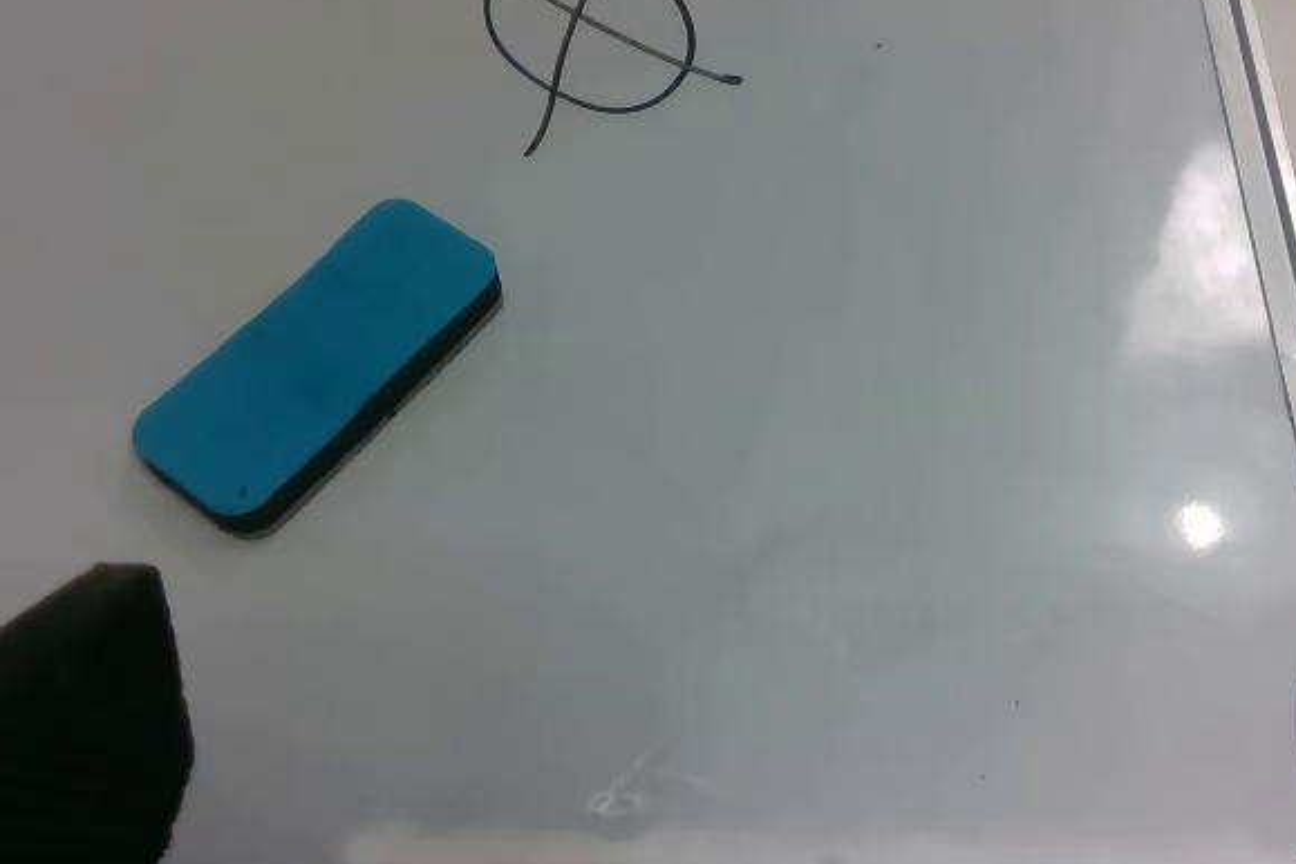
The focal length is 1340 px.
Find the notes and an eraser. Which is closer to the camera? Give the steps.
Notes: pixel (587, 23), depth ~ 49.5 cm
Eraser: pixel (316, 363), depth ~ 40.2 cm
Depths: 40.2 < 49.5
Answer: eraser
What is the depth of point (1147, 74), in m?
0.48
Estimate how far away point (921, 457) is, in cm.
39.4
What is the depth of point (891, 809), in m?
0.34
